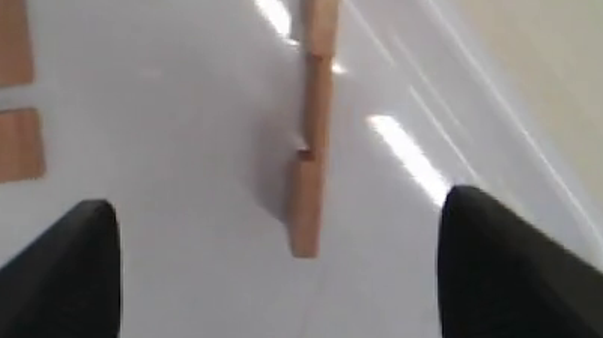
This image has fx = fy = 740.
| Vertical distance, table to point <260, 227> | 0.0 inches |
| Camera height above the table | 7.9 inches |
